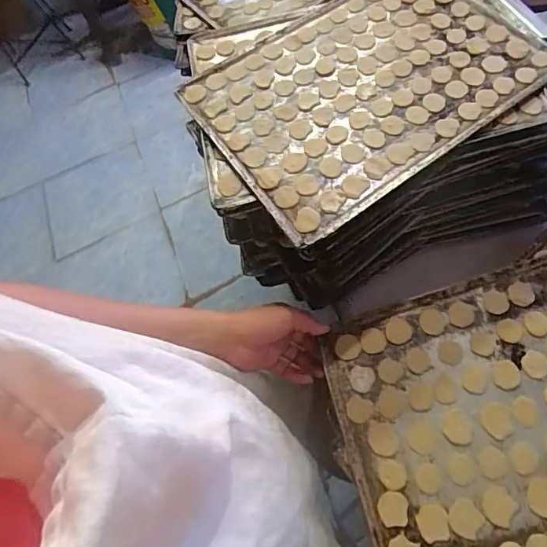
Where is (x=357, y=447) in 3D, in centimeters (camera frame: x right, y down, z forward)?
(10.3, 19.8, 59.1)

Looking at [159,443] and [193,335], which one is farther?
[193,335]

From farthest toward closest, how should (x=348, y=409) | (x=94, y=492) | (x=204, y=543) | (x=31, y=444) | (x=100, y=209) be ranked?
(x=100, y=209) > (x=348, y=409) > (x=204, y=543) > (x=31, y=444) > (x=94, y=492)

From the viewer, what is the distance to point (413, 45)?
624 mm

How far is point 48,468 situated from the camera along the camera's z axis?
0.231m

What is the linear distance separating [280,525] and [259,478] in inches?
1.56

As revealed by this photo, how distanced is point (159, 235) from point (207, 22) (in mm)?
1063

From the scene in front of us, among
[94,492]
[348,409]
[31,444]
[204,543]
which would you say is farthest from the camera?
[348,409]

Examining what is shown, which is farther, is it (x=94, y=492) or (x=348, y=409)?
(x=348, y=409)

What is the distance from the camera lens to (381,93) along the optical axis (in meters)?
0.596

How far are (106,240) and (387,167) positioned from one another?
168.0 cm

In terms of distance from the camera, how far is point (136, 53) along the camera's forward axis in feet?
7.758

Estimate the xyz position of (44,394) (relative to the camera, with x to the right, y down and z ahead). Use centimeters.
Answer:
(-9.4, 4.8, 22.4)

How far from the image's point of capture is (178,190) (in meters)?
1.979

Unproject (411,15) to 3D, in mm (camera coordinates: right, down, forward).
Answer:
(208, -391, 644)

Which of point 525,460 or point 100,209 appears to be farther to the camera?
point 100,209

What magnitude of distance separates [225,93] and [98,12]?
2.231 metres

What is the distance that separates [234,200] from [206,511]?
0.340 meters

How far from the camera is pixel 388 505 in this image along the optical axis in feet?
1.837

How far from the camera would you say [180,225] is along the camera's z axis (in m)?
1.869

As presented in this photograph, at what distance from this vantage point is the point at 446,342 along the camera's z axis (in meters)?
0.615

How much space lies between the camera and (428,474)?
56.6 cm

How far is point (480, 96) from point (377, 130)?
0.145m
